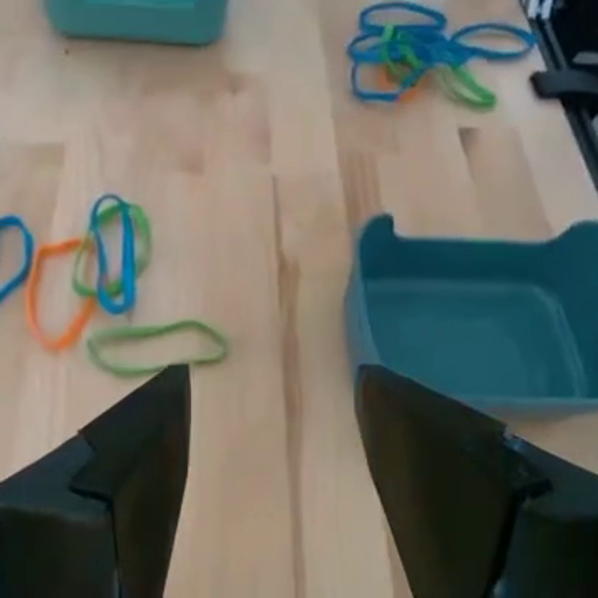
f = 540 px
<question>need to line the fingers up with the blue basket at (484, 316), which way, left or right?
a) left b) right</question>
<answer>b</answer>
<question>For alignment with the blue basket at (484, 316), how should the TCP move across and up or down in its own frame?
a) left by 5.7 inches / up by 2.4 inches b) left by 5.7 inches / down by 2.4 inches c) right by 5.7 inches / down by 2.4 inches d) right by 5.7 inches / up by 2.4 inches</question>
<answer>c</answer>
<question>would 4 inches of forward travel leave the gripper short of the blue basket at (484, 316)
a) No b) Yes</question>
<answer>b</answer>
